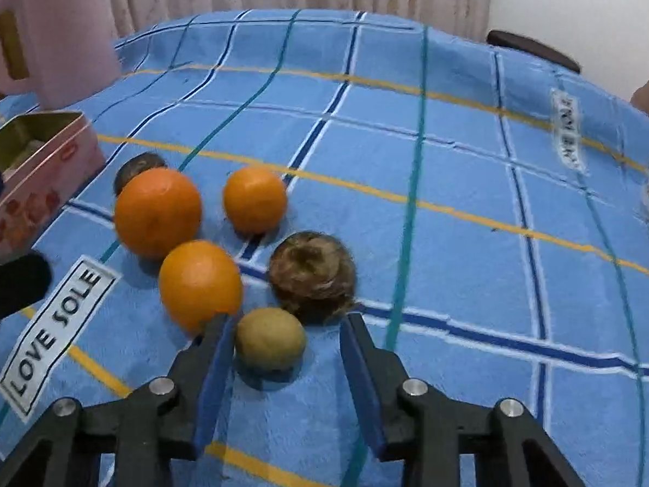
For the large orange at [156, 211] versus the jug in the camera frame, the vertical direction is down.
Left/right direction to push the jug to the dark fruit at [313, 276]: right.
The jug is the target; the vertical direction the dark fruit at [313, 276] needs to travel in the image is up.
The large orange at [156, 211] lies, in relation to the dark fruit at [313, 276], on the left side of it in the image.
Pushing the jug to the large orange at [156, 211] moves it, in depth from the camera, closer
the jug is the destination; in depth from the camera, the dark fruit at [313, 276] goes farther
